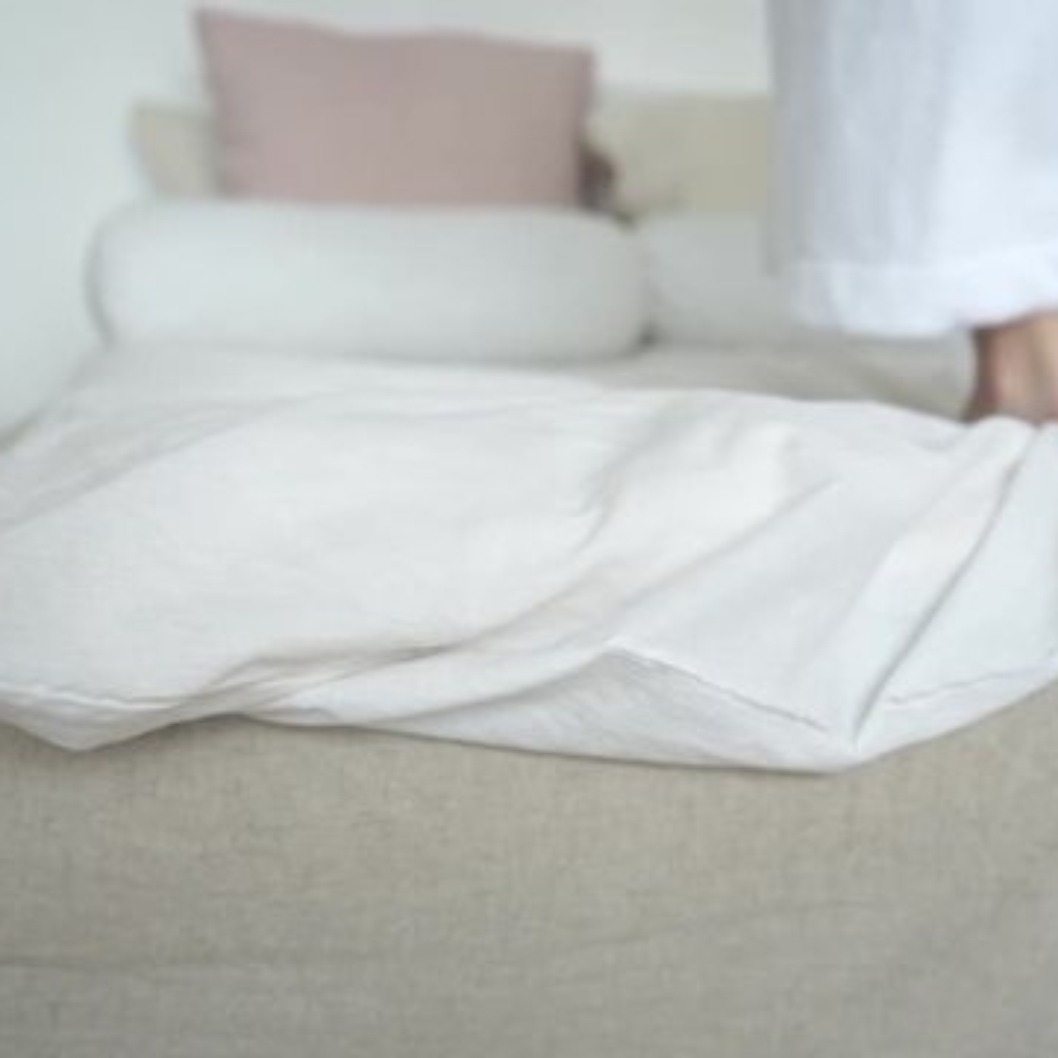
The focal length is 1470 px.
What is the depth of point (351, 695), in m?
0.77
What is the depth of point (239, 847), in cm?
77.9
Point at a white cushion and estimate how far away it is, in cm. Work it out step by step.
Position in the image: (368, 280)
Opposite edges: (92, 268), (639, 292)
Apparent span = √((639 − 92)² + (292 − 268)²) = 548 px
Physical span ≈ 68.0 cm
Depth = focal length × physical span ÷ apparent span = 1470 × 68.0 ÷ 548 = 182.4 cm
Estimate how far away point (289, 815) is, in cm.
78.0
